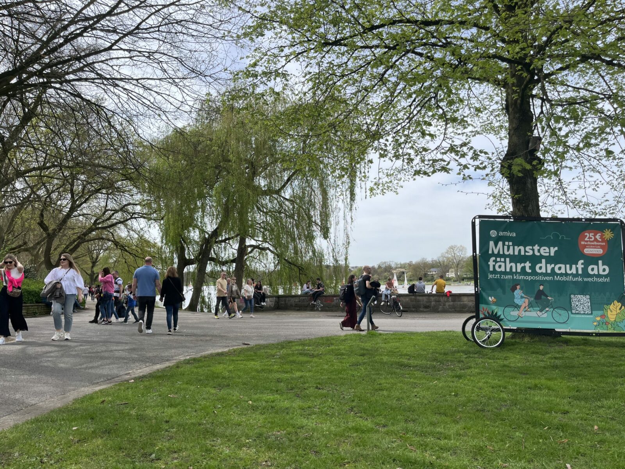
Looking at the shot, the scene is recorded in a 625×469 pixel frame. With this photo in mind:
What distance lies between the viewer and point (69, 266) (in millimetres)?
11859

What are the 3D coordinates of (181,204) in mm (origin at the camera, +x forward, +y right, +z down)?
(25297, -6097, -1404)

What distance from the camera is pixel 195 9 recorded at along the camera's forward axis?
8.98 meters

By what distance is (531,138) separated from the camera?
1115 cm

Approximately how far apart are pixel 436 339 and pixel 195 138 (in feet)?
45.1

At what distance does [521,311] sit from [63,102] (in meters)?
9.29

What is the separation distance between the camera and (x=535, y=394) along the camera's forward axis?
20.5ft

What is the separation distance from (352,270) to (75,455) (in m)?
26.2

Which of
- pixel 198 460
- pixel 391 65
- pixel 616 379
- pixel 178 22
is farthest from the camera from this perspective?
pixel 391 65

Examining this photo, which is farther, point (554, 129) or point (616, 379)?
point (554, 129)

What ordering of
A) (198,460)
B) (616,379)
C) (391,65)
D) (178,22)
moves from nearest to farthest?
(198,460)
(616,379)
(178,22)
(391,65)

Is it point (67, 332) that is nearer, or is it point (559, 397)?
point (559, 397)

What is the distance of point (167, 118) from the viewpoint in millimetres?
9953

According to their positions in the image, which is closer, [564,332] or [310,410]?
[310,410]

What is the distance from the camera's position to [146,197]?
25.0 metres

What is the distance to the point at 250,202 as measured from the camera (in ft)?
82.7

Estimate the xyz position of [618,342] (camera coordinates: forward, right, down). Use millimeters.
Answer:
(10500, 5885, 2087)

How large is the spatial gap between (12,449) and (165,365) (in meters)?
4.08

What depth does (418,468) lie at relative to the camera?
3.98 meters

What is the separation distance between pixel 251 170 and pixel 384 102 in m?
14.3

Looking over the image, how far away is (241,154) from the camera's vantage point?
2538cm

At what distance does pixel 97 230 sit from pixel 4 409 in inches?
928

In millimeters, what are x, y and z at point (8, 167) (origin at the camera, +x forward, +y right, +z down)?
(15477, -8618, -1890)
